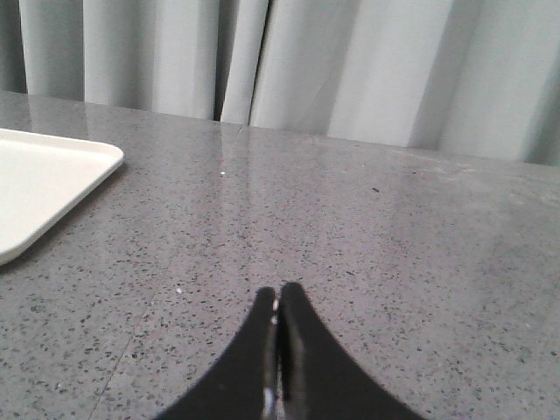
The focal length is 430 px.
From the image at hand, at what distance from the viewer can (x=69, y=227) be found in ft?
1.015

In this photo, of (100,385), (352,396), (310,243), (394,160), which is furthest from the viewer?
(394,160)

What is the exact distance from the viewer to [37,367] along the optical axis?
0.652 feet

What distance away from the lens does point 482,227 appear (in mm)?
403

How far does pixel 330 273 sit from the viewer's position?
0.299 metres

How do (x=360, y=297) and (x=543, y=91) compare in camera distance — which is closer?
(x=360, y=297)

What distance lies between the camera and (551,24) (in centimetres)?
56.2

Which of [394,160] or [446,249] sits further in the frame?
[394,160]

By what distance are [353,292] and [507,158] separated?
1.548ft

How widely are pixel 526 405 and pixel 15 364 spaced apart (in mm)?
245

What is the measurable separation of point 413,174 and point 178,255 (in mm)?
330

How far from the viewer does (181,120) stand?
23.82 inches

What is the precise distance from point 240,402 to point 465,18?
63.3 centimetres

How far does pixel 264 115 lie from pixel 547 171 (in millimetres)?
404

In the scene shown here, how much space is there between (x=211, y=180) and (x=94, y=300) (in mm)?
198

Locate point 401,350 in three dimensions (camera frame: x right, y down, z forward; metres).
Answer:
(0.068, 0.083, 0.239)

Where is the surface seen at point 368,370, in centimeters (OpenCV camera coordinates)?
(4.7, 8.7, 22.2)

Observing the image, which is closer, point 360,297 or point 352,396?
point 352,396

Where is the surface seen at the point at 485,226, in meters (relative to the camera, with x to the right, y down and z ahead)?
(0.195, 0.025, 0.406)

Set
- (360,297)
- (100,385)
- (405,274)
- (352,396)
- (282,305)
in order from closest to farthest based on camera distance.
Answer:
(352,396) < (282,305) < (100,385) < (360,297) < (405,274)

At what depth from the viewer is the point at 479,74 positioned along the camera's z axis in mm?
617

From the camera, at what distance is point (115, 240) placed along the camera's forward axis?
0.302 metres

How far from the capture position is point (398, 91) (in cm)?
61.0
